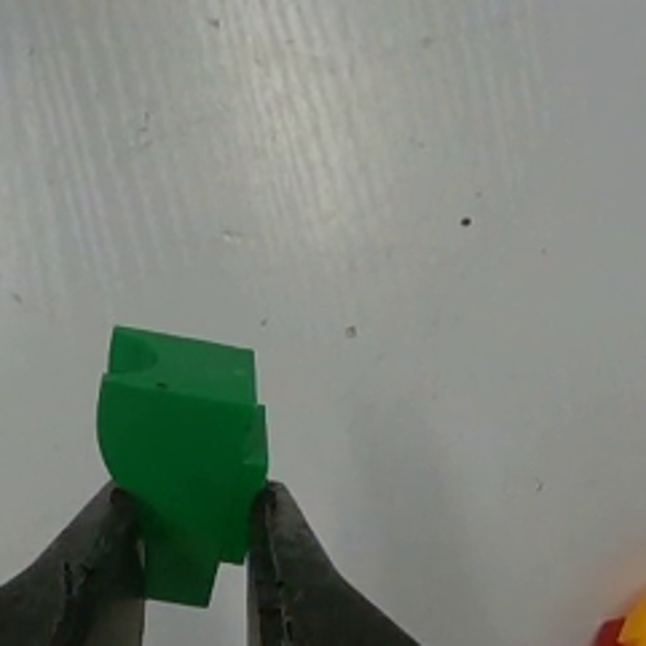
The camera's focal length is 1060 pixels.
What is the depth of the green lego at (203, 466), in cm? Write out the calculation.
Real size ≈ 2.0 cm
Edges: (108, 466), (266, 466)
Size in pixels = 266 - 108 = 158 px
Distance from the camera = focal length × real size / size in pixels = 1060 × 2.0 / 158 = 13.4 cm
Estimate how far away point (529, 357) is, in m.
0.277
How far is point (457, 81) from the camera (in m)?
0.275
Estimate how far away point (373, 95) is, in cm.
27.5
